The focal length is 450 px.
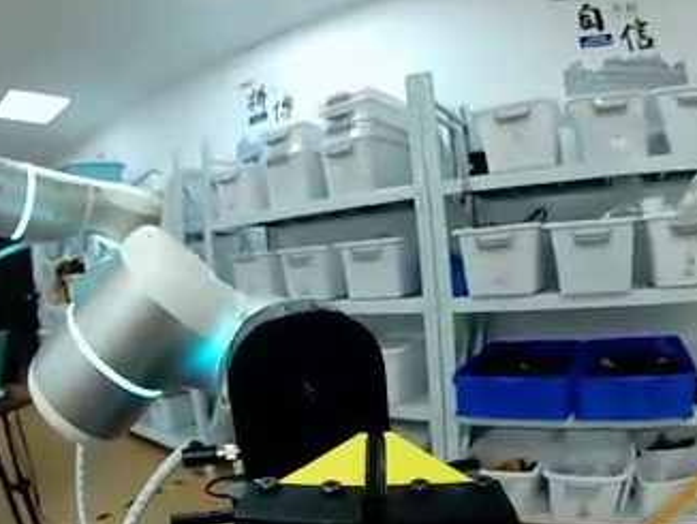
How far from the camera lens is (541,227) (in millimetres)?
1362

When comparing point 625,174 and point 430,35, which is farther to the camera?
point 430,35

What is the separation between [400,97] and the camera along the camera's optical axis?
2.195m

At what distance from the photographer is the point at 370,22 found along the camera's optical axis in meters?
2.277

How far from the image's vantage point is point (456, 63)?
2.038 meters

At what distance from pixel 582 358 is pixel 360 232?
3.982ft

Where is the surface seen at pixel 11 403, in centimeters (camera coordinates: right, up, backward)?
(-119.4, -47.8, -120.2)

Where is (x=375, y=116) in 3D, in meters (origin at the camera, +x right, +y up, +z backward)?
(0.101, 0.580, -1.735)

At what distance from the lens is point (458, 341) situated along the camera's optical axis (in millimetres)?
1628

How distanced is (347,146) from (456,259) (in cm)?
61.3

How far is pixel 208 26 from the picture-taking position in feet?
8.050

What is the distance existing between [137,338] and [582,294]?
4.344ft

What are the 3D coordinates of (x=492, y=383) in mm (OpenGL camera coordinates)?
(477, -405, -1411)

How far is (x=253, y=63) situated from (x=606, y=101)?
7.349 feet

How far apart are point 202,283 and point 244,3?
2497 mm

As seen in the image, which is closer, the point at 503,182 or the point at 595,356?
the point at 503,182

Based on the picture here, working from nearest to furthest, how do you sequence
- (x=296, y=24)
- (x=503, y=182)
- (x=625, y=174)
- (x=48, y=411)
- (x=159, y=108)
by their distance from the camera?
(x=48, y=411) < (x=625, y=174) < (x=503, y=182) < (x=296, y=24) < (x=159, y=108)

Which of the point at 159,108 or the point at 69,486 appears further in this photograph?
the point at 159,108

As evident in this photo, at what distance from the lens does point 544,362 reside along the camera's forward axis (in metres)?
1.697

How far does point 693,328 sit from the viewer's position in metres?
1.511

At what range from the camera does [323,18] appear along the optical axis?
2.443 meters

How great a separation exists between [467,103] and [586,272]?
111.7 cm

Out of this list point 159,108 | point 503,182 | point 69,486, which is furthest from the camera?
point 159,108
